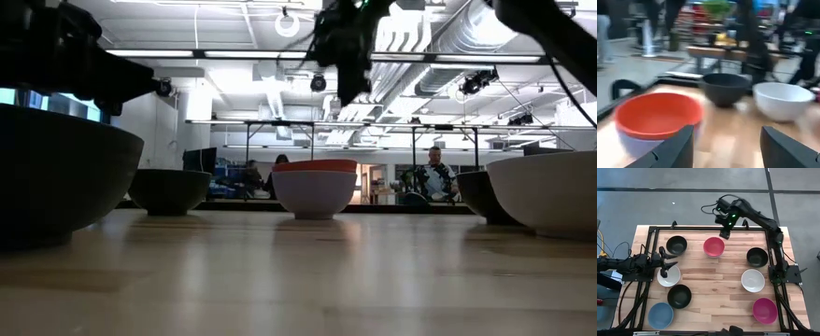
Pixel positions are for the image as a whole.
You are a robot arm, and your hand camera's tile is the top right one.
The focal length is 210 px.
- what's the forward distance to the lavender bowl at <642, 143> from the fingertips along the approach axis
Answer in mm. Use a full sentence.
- Depth-wise, along the approach, the lavender bowl at <642, 143> lies in front of the fingers by 149 mm.
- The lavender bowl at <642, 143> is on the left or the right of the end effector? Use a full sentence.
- The side of the gripper that the lavender bowl at <642, 143> is on is the left.
